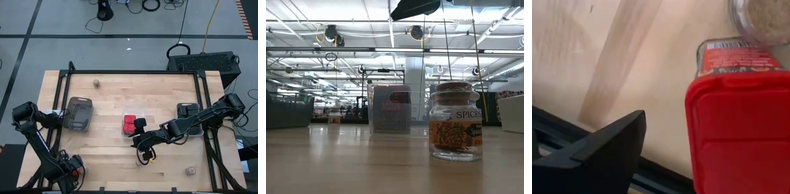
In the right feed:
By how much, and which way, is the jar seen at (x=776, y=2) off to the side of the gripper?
Right by 24 mm.

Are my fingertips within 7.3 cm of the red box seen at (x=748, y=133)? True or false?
True.

